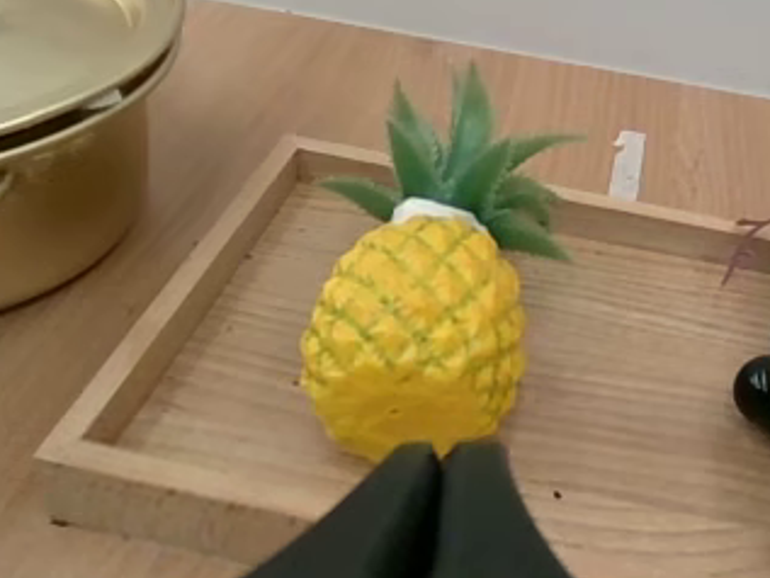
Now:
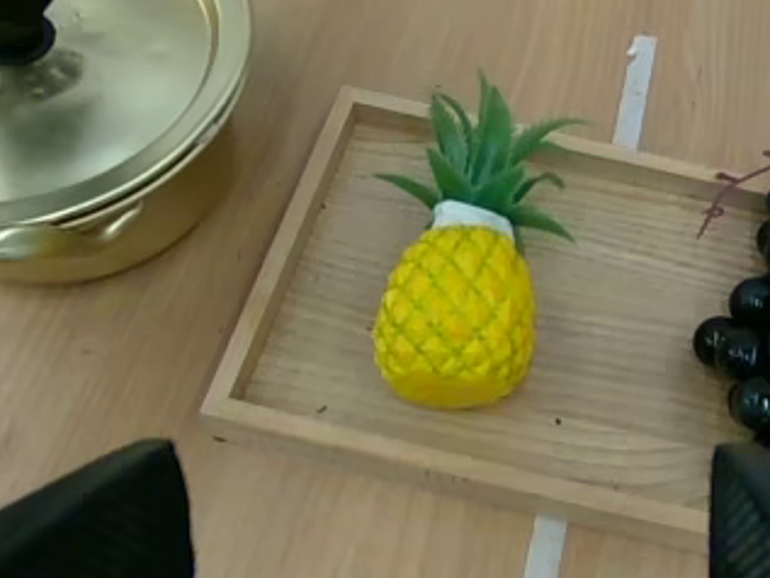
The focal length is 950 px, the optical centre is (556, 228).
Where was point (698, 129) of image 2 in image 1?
[702, 210]
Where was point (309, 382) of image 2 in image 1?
[204, 443]
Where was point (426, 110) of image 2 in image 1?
[384, 159]
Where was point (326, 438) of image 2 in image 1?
[219, 492]
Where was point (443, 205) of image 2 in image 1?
[403, 205]
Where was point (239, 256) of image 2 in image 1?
[129, 312]
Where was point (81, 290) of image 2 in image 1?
out of view
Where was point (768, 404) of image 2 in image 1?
out of view
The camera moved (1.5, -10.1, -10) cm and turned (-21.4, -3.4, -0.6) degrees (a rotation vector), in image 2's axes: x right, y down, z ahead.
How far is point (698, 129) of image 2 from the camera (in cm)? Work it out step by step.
In image 1: (702, 210)
Lens distortion: small
Corrected for the turn = (702, 210) rotated by (21.4, 3.4, 0.6) degrees = (778, -166)
Shift in y = -166 - 129 = -295 px
Pixels from centre = -166 - 228 = -394 px
Depth = (focal length * move down - pixels from centre * move ahead) / shift = (950 * (-10.1) - (-394) * (-10)) / (-295) = (-9595 - 3940) / (-295) = -13535 / (-295) = 45.9 cm
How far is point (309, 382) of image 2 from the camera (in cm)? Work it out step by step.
In image 1: (204, 443)
Lens distortion: small
Corrected for the turn = (204, 443) rotated by (21.4, 3.4, 0.6) degrees = (271, 79)
Shift in y = 79 - 382 = -303 px
Pixels from centre = 79 - 228 = -149 px
Depth = (focal length * move down - pixels from centre * move ahead) / shift = (950 * (-10.1) - (-149) * (-10)) / (-303) = (-9595 - 1490) / (-303) = -11085 / (-303) = 36.6 cm
